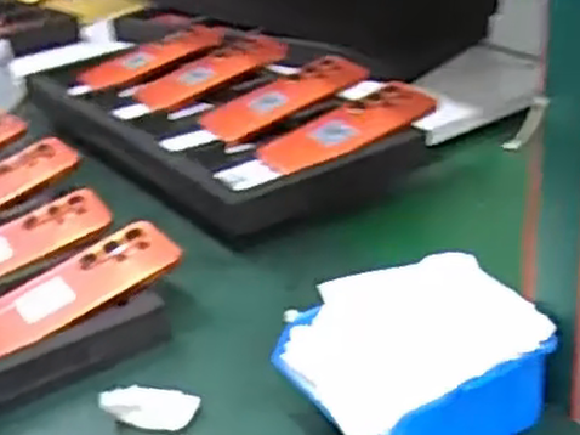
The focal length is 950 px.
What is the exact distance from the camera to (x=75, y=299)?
0.710 m

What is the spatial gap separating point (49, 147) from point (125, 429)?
1.212ft

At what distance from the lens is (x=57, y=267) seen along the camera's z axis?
2.449ft

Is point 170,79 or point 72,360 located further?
point 170,79

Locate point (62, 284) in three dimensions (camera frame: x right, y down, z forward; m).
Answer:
(-0.173, 0.051, 0.727)

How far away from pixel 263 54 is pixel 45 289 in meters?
0.444

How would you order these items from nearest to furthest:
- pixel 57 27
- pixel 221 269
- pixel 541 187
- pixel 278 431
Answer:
pixel 541 187 < pixel 278 431 < pixel 221 269 < pixel 57 27

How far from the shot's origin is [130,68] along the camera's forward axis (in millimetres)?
1107

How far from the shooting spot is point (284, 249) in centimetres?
81.1

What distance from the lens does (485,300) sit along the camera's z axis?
1.898 ft

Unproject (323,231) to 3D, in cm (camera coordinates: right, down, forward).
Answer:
(3.0, 1.2, 84.4)

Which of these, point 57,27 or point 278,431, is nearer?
point 278,431

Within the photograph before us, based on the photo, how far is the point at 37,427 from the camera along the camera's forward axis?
2.057 ft

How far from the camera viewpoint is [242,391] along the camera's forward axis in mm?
646

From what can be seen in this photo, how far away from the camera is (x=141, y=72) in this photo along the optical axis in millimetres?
1098

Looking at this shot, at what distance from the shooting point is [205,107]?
98.6 cm

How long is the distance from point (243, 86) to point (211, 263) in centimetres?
29.0

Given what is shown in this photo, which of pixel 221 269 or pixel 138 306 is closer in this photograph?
pixel 138 306

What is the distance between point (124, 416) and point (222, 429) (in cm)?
6.4

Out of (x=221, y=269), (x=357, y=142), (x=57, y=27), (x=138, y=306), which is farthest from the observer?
(x=57, y=27)

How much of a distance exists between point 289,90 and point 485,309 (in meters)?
0.453

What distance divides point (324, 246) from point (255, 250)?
2.37 inches

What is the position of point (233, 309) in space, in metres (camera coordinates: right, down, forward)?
(-0.043, 0.070, 0.728)
